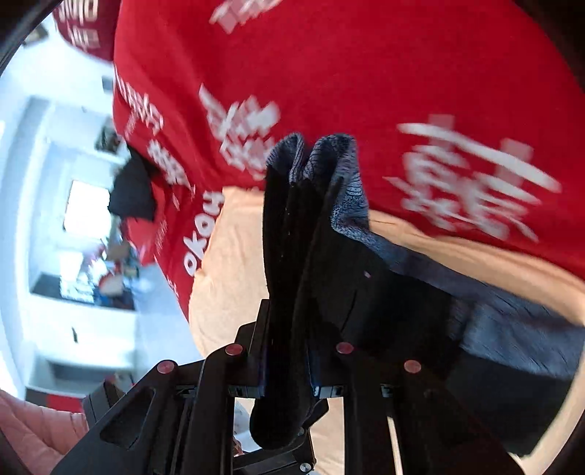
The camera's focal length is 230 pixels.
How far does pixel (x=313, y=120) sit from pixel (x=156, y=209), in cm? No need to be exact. 113 centimeters
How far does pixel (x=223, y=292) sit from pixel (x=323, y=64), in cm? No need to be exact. 52 centimeters
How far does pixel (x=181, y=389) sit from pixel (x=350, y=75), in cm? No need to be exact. 24 centimeters
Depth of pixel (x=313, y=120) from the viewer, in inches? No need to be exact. 9 inches
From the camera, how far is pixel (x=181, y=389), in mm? 62 millimeters
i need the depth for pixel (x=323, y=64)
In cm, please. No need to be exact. 16 centimeters
